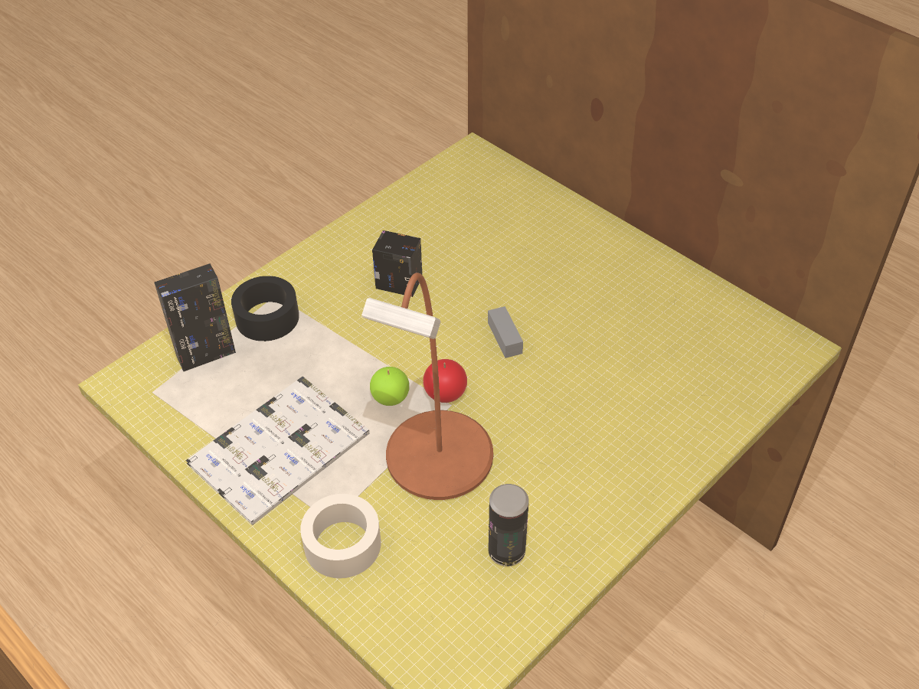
direct distance the book seen at <277, 449>–the box seen at <195, 316>	0.25 m
the book seen at <277, 449> depth from viewpoint	1.68 m
the box seen at <195, 316> depth (from camera)	1.73 m
distance between the point at <371, 657> and the point at <327, 520>	0.22 m
d_depth(the point at <327, 520>, the point at <414, 328>)	0.28 m
